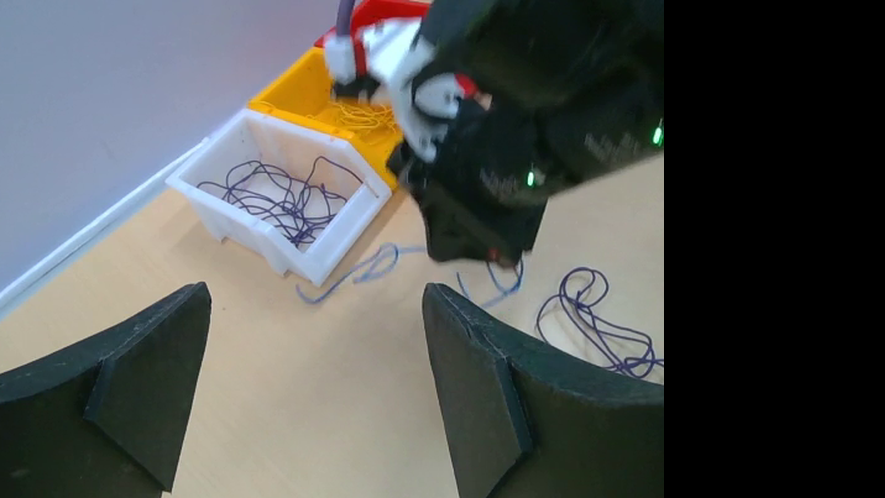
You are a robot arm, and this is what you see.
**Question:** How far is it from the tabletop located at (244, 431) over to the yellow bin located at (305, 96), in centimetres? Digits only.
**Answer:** 37.1

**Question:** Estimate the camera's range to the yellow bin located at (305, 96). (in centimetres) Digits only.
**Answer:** 56.4

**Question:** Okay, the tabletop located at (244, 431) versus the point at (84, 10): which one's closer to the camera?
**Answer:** tabletop located at (244, 431)

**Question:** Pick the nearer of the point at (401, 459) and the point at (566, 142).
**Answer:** point at (566, 142)

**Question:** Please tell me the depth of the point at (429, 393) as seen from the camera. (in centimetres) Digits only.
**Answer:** 37.1

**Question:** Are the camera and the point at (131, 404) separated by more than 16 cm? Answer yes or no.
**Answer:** no

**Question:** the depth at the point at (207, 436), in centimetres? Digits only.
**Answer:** 38.9

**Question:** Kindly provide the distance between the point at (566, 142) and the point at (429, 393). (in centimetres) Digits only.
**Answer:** 23.0

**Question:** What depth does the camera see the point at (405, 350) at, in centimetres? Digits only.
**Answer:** 39.7

